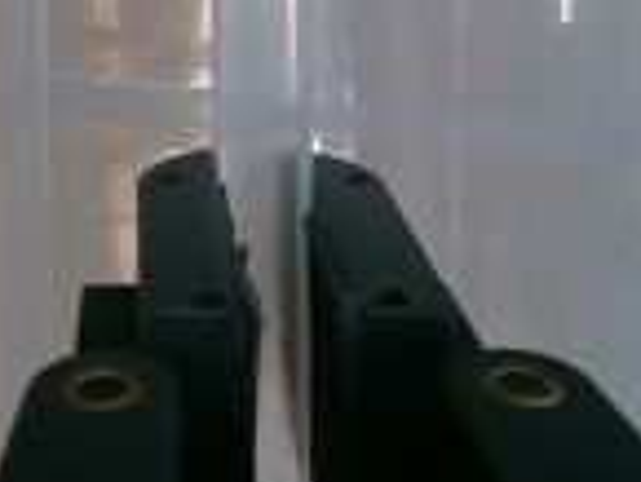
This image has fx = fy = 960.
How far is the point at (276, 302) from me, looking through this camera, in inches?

3.8 in

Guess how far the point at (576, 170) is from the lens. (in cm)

20.5 cm

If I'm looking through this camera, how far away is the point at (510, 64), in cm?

19.6 cm

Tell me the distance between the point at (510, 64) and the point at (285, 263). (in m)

0.112 m

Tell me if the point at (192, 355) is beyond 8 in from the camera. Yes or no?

no

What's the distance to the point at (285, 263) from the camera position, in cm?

9.8 cm

